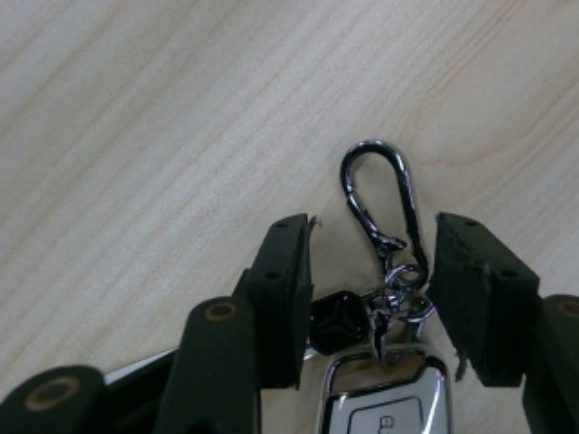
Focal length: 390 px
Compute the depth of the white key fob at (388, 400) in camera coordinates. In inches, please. 4.3 inches
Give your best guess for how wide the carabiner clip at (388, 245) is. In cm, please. 1.7 centimetres
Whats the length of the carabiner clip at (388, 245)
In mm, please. 44 millimetres
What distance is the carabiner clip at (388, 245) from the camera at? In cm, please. 11.6 centimetres
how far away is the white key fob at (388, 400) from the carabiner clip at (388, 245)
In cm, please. 4.3 centimetres
